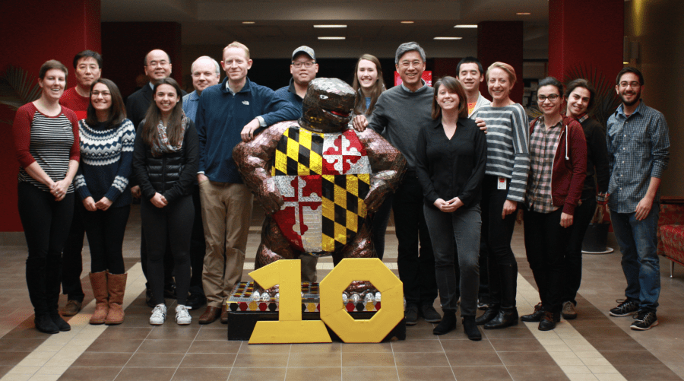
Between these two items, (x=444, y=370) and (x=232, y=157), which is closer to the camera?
(x=444, y=370)

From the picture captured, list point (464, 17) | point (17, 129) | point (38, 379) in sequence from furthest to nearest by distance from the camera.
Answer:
point (464, 17) → point (17, 129) → point (38, 379)

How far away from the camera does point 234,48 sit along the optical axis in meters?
3.74

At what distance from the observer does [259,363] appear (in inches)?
121

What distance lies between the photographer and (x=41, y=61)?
603cm

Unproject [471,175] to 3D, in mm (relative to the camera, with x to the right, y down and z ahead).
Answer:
(719, -84, 3342)

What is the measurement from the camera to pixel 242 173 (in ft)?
11.4

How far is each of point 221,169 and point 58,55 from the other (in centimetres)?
338

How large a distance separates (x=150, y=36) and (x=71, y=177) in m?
6.70

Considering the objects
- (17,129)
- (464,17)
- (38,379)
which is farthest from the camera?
(464,17)

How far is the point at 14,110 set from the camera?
5906 mm

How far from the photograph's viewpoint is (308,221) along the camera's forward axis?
344cm

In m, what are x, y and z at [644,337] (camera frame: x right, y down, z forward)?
(1.75, 0.85, 3.48)

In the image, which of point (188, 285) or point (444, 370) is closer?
point (444, 370)

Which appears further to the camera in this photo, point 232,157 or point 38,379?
point 232,157

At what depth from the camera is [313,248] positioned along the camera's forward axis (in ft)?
11.4

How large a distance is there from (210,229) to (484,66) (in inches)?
283

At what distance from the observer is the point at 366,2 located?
9203 millimetres

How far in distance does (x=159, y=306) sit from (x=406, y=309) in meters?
1.55

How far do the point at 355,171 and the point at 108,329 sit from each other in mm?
1764

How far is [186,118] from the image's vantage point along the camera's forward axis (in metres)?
3.71

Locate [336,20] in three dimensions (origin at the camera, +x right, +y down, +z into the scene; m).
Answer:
(-0.09, -2.72, 9.62)

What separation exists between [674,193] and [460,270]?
4.96 meters
